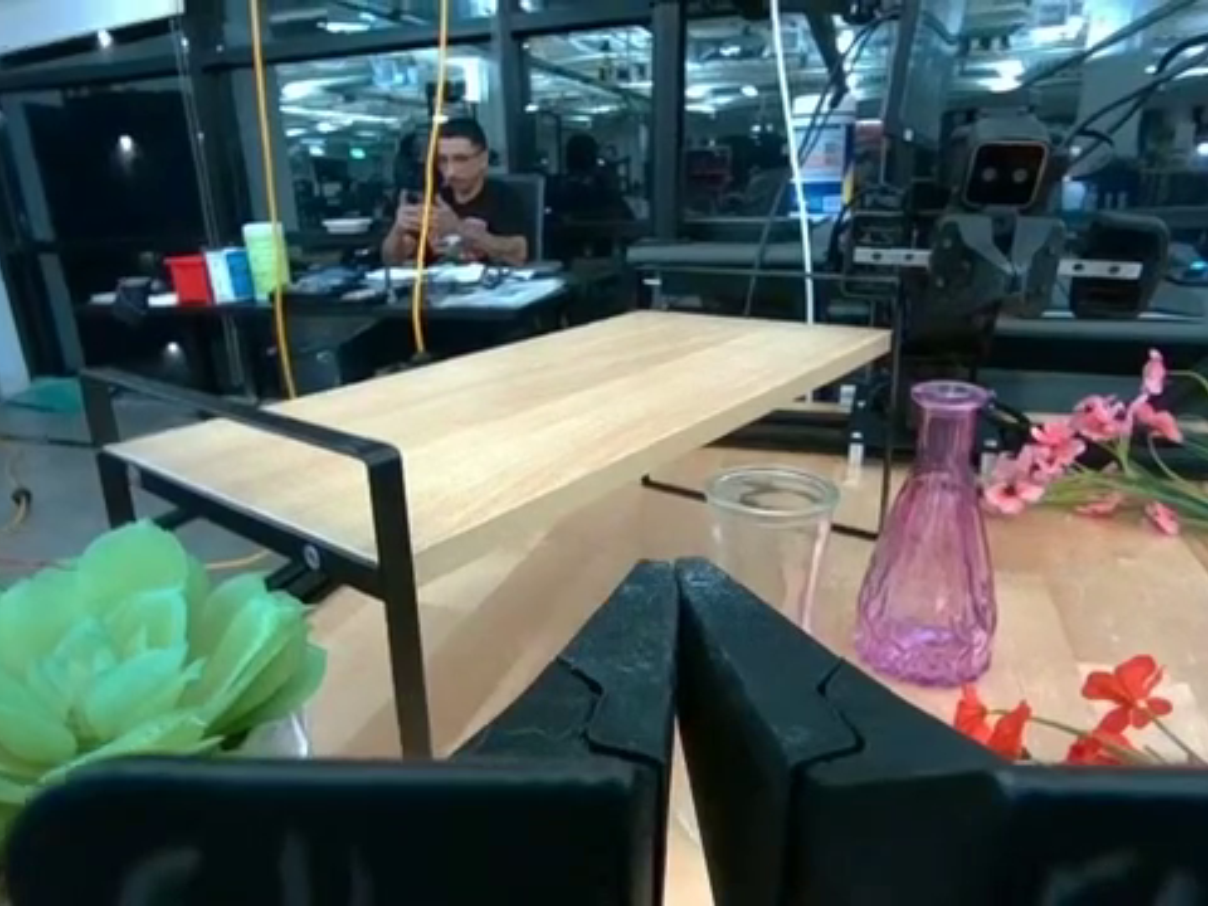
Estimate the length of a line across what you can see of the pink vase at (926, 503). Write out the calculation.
True span: about 14.9 cm
Edge pixels: (926, 383), (926, 683)
Apparent span = 683 - 383 = 300 px
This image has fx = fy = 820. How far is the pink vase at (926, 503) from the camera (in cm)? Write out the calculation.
Depth = focal length * true span / apparent span = 820 * 14.9 / 300 = 40.7 cm
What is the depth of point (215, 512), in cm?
28.8
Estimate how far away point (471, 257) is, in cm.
288.5
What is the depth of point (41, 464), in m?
3.225
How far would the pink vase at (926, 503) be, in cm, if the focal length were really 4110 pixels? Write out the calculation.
Depth = focal length * true span / apparent span = 4110 * 14.9 / 300 = 204.1 cm
